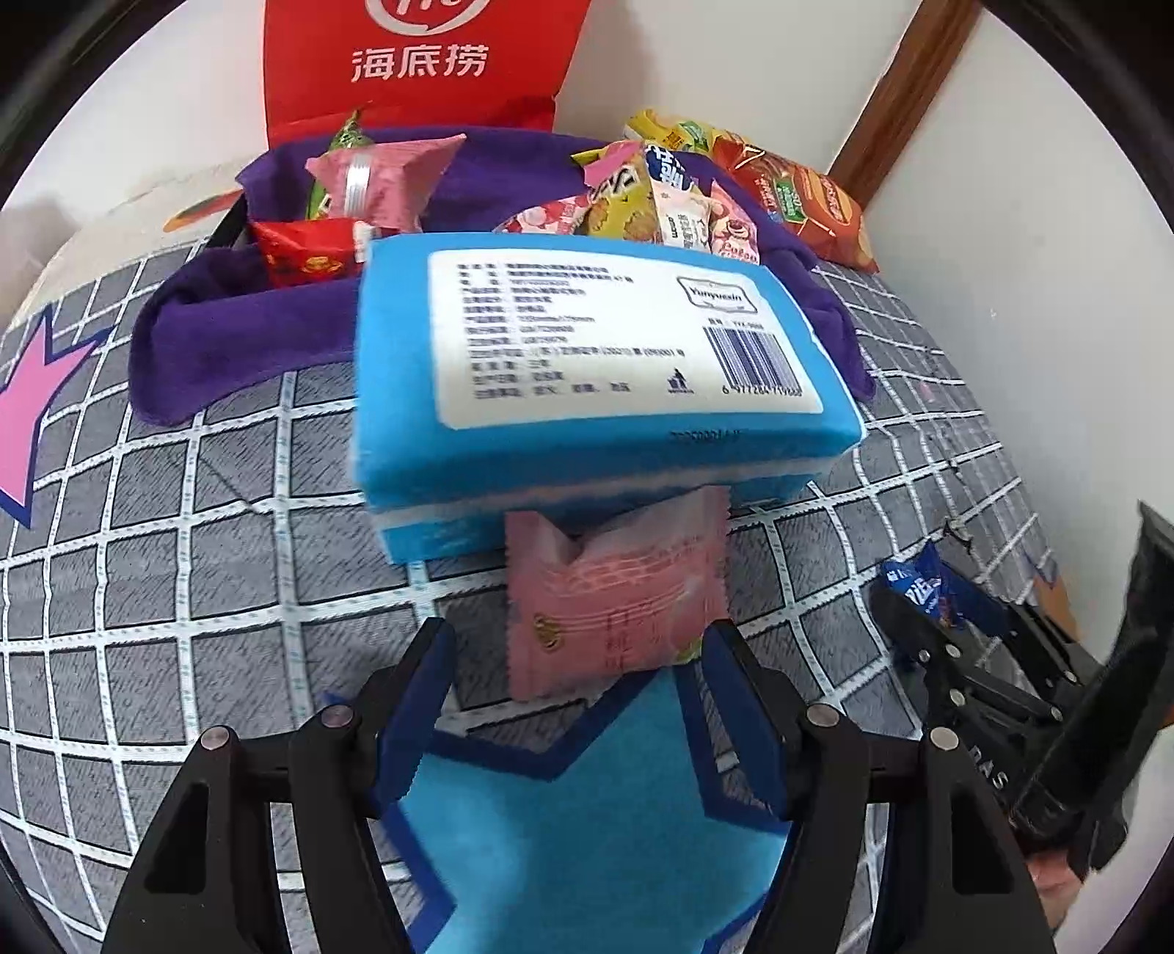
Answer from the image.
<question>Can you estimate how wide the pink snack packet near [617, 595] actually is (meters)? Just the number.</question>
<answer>0.044</answer>
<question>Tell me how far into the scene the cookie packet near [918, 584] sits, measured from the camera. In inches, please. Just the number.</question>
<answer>6.3</answer>
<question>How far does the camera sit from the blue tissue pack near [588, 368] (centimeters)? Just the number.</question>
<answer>10.5</answer>
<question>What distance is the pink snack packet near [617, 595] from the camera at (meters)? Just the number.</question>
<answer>0.116</answer>
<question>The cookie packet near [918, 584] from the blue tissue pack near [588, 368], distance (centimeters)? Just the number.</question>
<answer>17.5</answer>
